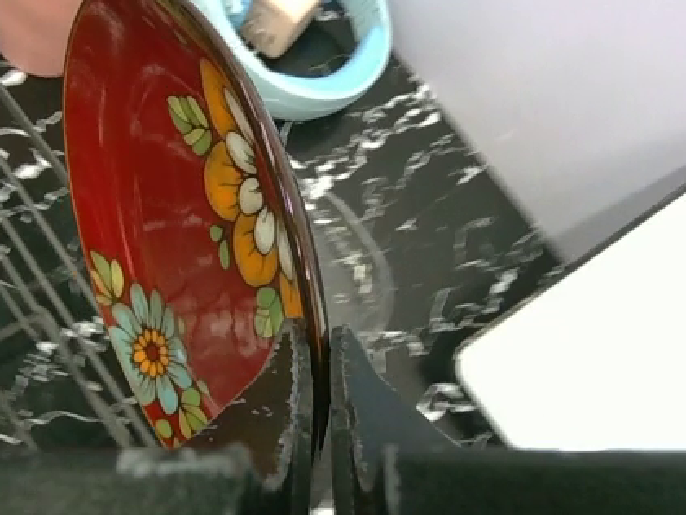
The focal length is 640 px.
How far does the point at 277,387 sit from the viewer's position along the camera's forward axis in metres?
0.10

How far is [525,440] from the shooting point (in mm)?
472

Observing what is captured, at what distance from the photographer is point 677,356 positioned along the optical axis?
17.54 inches

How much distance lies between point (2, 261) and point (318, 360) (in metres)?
0.34

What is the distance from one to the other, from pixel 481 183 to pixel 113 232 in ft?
1.45

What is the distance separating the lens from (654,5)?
0.46 m

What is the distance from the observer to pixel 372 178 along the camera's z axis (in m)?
0.55

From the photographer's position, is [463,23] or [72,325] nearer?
[72,325]

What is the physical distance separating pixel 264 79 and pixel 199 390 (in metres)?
0.32

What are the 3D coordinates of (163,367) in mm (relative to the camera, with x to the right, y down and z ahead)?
(-63, 39, 224)

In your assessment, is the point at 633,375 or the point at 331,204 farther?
the point at 331,204

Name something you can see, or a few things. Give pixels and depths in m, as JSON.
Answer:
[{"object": "red gold-decorated lacquer dish", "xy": [188, 212], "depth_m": 0.198}]

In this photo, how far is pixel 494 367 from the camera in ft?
1.56

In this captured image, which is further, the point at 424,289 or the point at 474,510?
the point at 424,289

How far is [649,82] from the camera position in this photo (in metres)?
0.49

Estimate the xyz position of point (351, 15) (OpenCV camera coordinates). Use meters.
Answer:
(0.007, -0.226, 0.593)

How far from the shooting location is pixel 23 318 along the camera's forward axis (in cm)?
38.1

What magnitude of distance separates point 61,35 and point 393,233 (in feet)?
0.95
